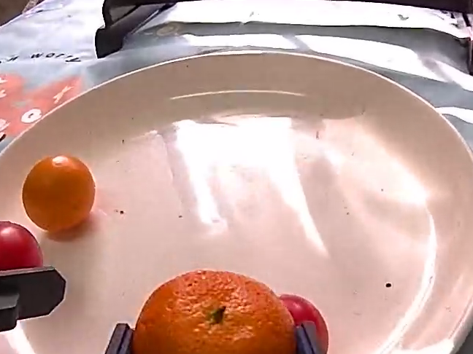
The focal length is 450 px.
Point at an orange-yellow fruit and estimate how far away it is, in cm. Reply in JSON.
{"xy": [214, 349], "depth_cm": 10.2}
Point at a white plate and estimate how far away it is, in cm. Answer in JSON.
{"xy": [306, 175], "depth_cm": 23.1}
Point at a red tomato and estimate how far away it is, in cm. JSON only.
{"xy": [3, 248], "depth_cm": 14.3}
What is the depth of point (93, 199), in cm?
22.0
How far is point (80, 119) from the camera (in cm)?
27.3
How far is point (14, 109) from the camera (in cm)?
34.5
